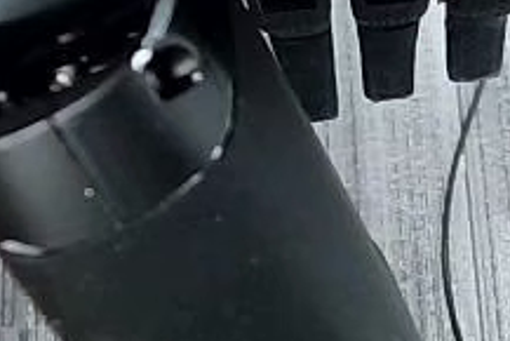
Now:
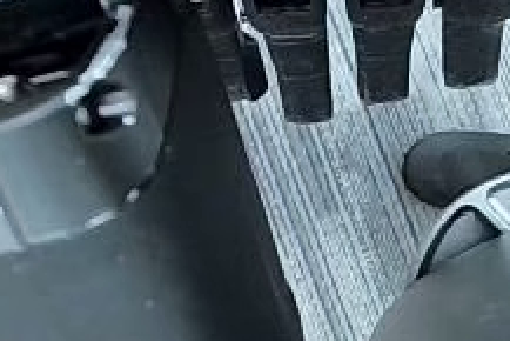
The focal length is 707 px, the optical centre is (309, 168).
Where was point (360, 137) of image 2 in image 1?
hidden
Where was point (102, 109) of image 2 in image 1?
moved
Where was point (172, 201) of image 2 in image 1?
on the gripper
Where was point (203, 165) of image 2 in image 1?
on the gripper
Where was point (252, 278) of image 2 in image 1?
on the gripper
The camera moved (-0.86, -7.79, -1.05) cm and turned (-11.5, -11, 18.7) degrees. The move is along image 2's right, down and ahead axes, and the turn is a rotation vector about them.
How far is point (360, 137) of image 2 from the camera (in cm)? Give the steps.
Same point in image 1: hidden, so can't triangulate
Depth: about 60.0 cm
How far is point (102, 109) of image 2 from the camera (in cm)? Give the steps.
Same point in image 1: it moved, so can't triangulate
Depth: about 5.6 cm
